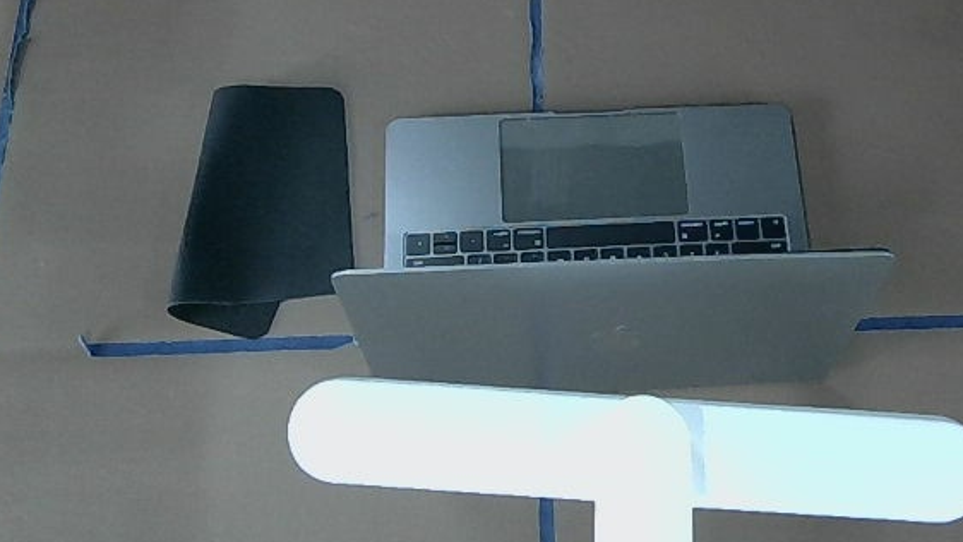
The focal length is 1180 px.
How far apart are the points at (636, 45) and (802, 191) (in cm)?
17.6
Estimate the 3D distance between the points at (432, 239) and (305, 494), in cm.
19.4
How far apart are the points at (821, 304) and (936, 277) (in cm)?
21.1
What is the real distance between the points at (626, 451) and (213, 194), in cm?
49.4
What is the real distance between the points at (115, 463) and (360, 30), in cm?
36.5
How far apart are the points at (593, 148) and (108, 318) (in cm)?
36.2
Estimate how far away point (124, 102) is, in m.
0.89
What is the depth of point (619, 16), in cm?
94.5
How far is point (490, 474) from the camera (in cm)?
46.2
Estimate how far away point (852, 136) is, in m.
0.91
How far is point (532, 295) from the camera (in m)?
0.65
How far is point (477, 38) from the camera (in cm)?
93.1
